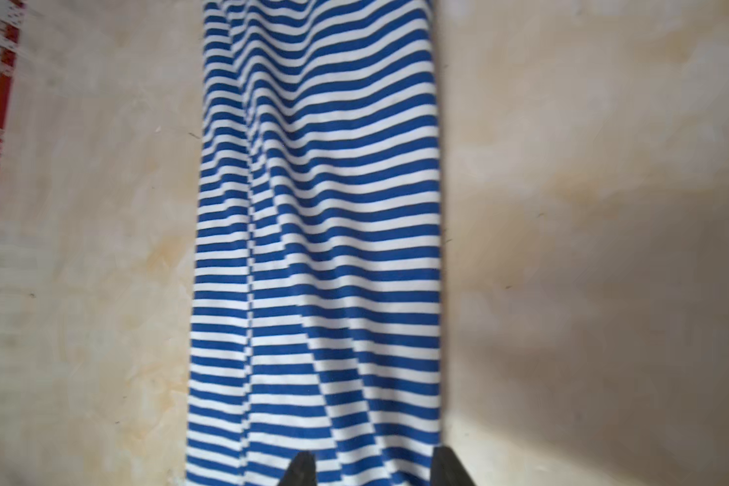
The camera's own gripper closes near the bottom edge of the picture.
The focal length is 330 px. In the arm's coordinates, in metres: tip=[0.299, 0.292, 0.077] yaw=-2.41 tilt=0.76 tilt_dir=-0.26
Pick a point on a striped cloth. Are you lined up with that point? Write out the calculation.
Striped cloth: at (315, 334)
Going straight down, the gripper lands at: (429, 429)
Error right in the picture ≈ -0.051 m
Error up in the picture ≈ 0.039 m
Picture right, in the arm's axes = (cos(yaw), sin(yaw)) = (cos(-2.41), sin(-2.41)) = (-0.744, -0.668)
Picture up, in the arm's axes = (-sin(yaw), cos(yaw)) = (0.668, -0.744)
Move = error right × picture right + error up × picture up = -0.051 × (-0.744, -0.668) + 0.039 × (0.668, -0.744) = (0.064, 0.005) m
New position = tip + move = (0.299, 0.292) + (0.064, 0.005) = (0.363, 0.297) m
Length of the move = √(0.064² + 0.005²) = 0.064 m
Lined up (within 0.02 m)? 0.064 ≥ 0.02, so no
